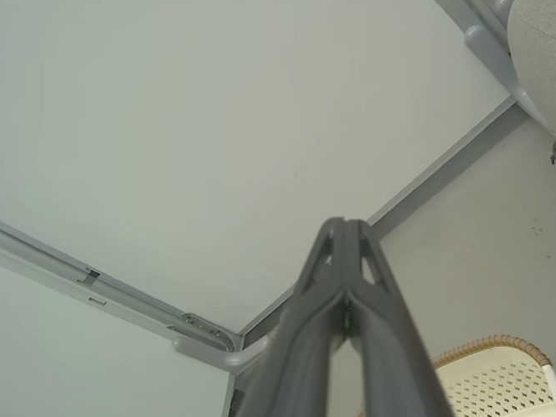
Prompt: Can you tell if the spot at column 440, row 10 is more than 0.3 m away from the camera? Return a boolean.
Response: True

Prompt: Is the spot at column 263, row 139 or the spot at column 180, row 298 the nearer one?
Response: From the camera's viewpoint, the closer of the spot at column 263, row 139 and the spot at column 180, row 298 is the spot at column 263, row 139.

Prompt: What's the distance to the spot at column 83, row 282 from the camera position?
Response: The picture puts the spot at column 83, row 282 at a depth of 1.043 m.

Prompt: Taking depth into account, what's the distance between the spot at column 427, row 153 and the spot at column 263, row 139?
Response: The 3D distance between the spot at column 427, row 153 and the spot at column 263, row 139 comes to 0.341 m.

Prompt: Work out how far the spot at column 427, row 153 is from the camera's viewpoint.
Response: In this image, the depth of the spot at column 427, row 153 is roughly 0.822 m.

Prompt: Along the viewing direction, how far away is the spot at column 33, row 353?
Response: Seen from the camera, the spot at column 33, row 353 lies at a depth of 0.847 m.

